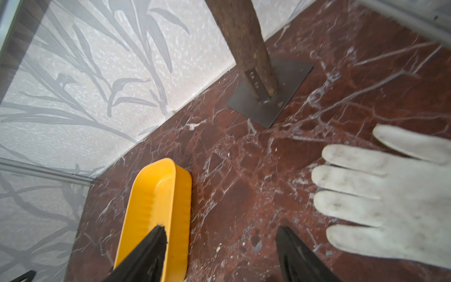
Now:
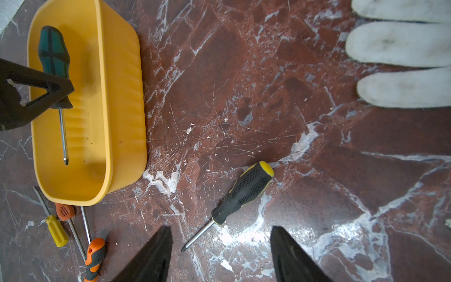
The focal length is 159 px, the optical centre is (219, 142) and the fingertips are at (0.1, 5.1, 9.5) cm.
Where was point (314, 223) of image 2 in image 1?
out of view
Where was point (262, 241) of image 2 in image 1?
out of view
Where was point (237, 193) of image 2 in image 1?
out of view
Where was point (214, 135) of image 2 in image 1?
[236, 256]
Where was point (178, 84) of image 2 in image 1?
[213, 211]
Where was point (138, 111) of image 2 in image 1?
[185, 230]
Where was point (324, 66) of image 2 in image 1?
[304, 213]
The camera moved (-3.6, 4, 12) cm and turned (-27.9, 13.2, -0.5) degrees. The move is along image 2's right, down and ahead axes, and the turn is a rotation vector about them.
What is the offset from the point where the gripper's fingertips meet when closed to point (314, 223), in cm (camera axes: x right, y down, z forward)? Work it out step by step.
Same point in image 1: out of view, so can't triangulate
Estimated depth ≈ 15.6 cm
Right of the camera ≈ 9.3 cm
Down from the camera ≈ 7.5 cm
From the fingertips = (right, down, depth) - fingertips = (9.3, 7.5, 15.6) - (0.1, 5.1, 9.5) = (9.2, 2.4, 6.1) cm
If I closed now, would that point be between the fingertips? no
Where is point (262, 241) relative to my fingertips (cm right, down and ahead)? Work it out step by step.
Same point in image 1: out of view, so can't triangulate
Estimated depth ≈ 17.5 cm
Right of the camera ≈ 4.7 cm
Down from the camera ≈ 10.2 cm
From the fingertips = (right, down, depth) - fingertips = (4.7, 10.2, 17.5) - (0.1, 5.1, 9.5) = (4.6, 5.1, 8.0) cm
If I closed now, would that point be between the fingertips? no
